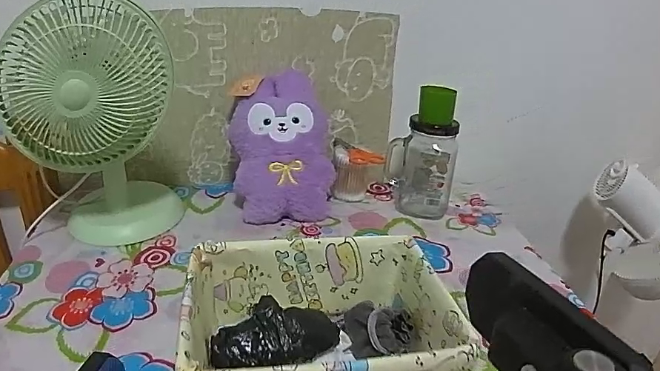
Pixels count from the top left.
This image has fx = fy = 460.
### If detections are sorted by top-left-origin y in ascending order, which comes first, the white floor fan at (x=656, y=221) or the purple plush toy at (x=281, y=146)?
the purple plush toy

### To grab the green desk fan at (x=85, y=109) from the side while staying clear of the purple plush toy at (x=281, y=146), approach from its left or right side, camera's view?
left

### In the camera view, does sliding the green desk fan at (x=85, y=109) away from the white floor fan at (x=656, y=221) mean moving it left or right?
left

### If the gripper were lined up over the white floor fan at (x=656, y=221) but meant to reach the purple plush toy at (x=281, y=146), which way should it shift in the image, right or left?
left

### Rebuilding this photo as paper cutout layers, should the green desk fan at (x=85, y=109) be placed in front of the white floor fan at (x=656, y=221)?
yes

